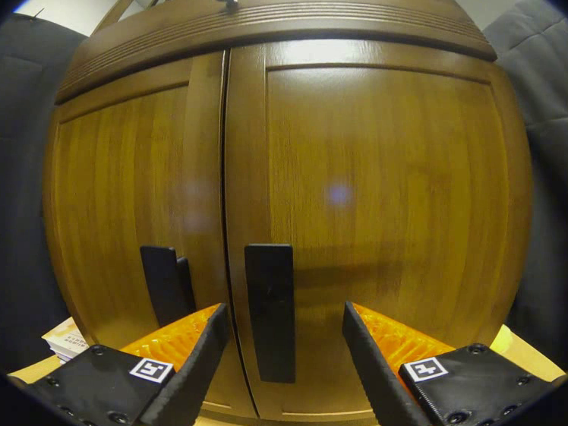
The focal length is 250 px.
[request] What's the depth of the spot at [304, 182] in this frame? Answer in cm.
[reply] roughly 16.6cm
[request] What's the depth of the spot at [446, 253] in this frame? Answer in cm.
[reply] roughly 15.7cm
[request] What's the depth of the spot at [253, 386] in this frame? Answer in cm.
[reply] roughly 19.5cm
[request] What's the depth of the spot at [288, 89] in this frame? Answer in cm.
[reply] roughly 15.9cm
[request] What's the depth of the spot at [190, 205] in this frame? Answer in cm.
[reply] roughly 17.8cm
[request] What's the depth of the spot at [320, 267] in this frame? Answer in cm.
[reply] roughly 17.2cm
